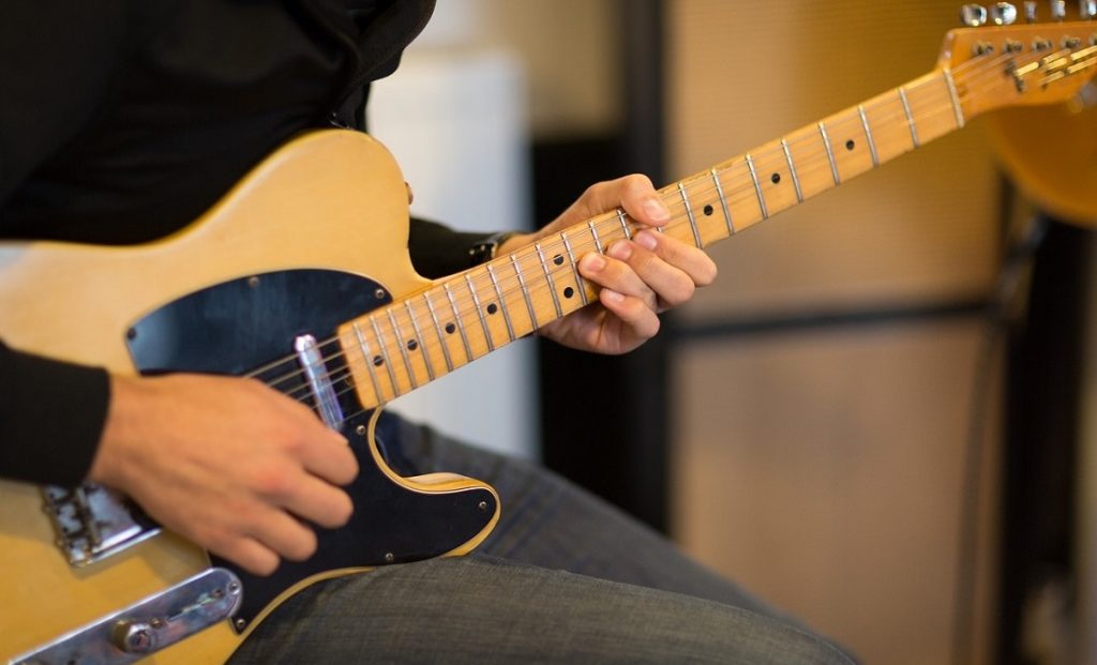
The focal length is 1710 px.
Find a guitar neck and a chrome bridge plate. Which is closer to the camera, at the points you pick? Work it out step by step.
Guitar neck: at (694, 217), depth ≈ 115.4 cm
Chrome bridge plate: at (93, 523), depth ≈ 100.9 cm
Compare the depths: 100.9 < 115.4
Closer: chrome bridge plate
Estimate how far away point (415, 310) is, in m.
1.087
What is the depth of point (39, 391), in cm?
96.2
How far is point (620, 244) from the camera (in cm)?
113.8
